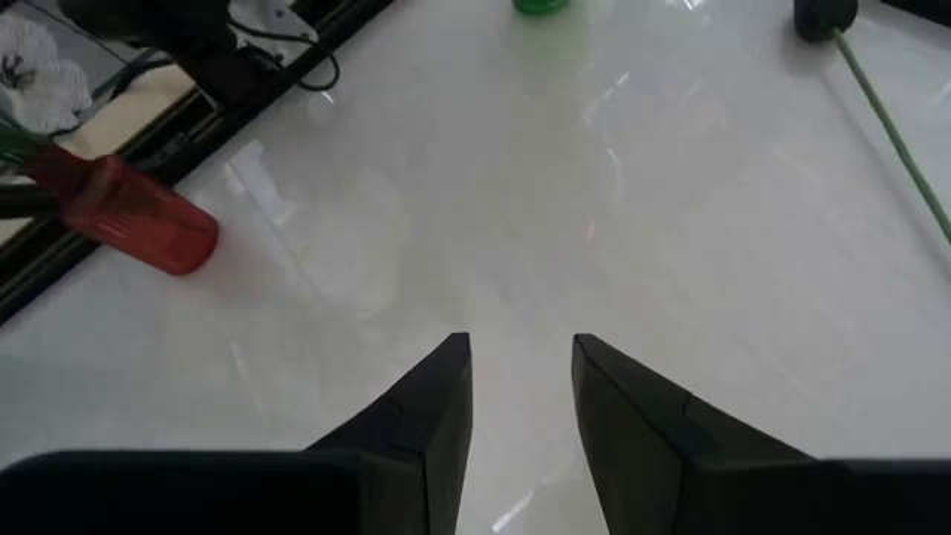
Query: I need to line up with the red vase located at 135,216. How far sideways, in inches?
Result: 10.1 inches to the left
Query: Estimate the camera's range to the red vase located at 135,216. [inches]
Result: ~13.5 inches
